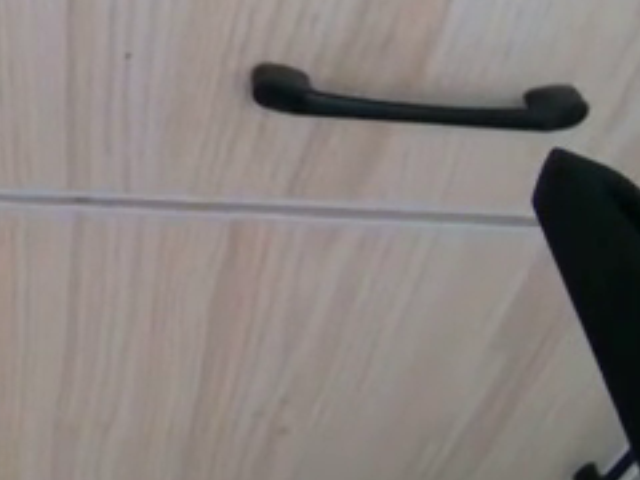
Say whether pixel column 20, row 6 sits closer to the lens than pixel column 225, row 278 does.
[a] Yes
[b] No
[a] Yes
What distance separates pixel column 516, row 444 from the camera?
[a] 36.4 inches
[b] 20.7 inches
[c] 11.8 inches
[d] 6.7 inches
[b] 20.7 inches
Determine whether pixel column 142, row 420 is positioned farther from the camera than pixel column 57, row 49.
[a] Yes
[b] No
[a] Yes
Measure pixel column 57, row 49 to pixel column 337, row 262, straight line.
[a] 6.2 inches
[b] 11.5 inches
[a] 6.2 inches
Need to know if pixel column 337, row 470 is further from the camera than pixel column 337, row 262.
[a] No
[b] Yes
[b] Yes
